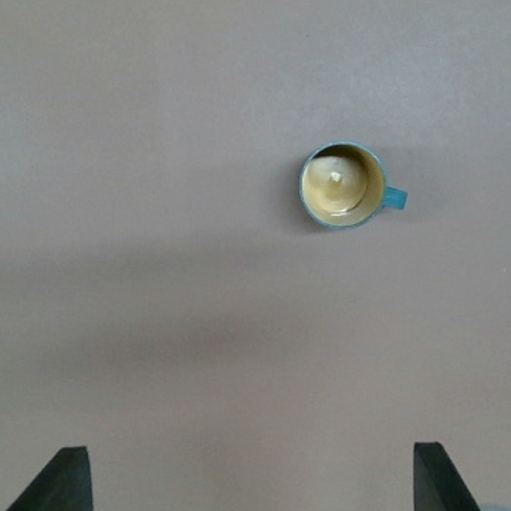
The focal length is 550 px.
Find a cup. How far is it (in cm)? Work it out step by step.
Position in the image: (344, 189)
Endpoints: (312, 216), (380, 162)
Size in pixels = sqrt((380 - 312)^2 + (216 - 162)^2) = 87 px
True size ≈ 9.2 cm
Distance = focal length * true size / size in pixels = 550 * 9.2 / 87 = 58.2 cm
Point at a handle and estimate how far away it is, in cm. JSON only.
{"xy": [393, 199], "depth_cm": 58.1}
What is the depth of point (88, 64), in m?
0.588
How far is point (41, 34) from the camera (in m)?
0.583
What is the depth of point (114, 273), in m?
0.628
